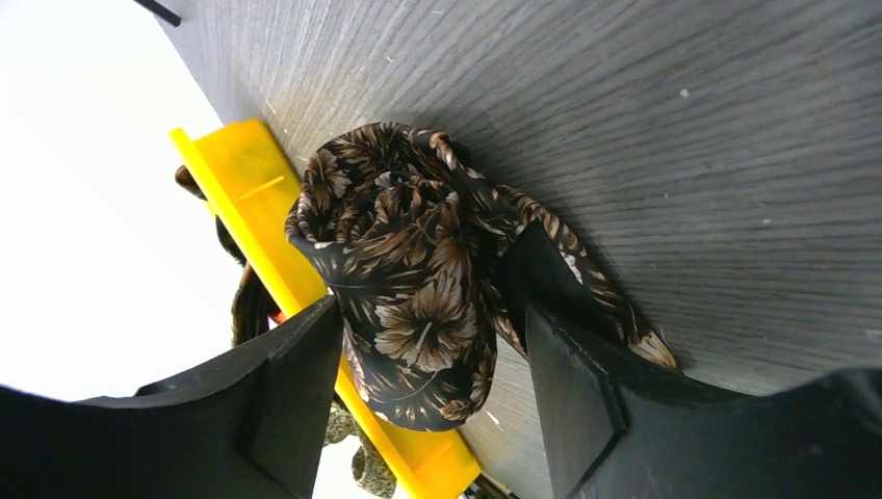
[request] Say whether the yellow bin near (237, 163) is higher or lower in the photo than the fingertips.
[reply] higher
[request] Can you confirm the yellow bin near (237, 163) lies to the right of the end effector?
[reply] no
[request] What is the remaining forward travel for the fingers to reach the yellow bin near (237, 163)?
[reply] 16.7 centimeters
